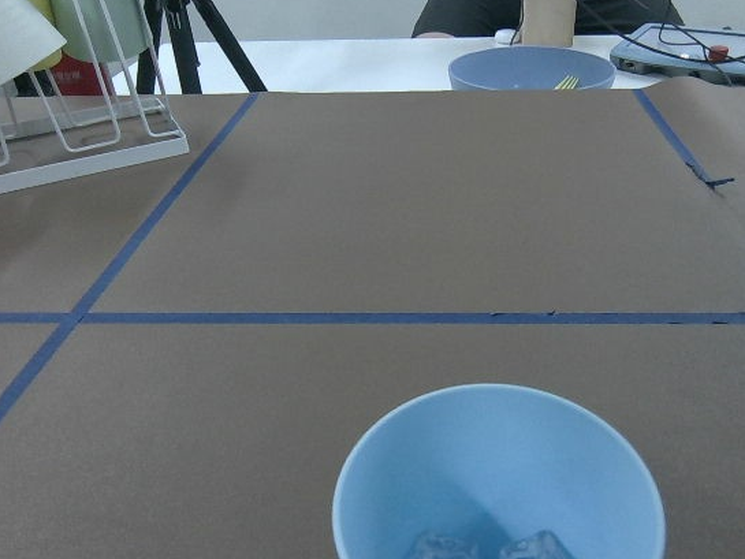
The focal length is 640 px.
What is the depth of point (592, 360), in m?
0.320
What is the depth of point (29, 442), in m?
0.284
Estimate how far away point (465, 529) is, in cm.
20.2
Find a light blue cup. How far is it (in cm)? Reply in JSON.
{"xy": [491, 465], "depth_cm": 19.1}
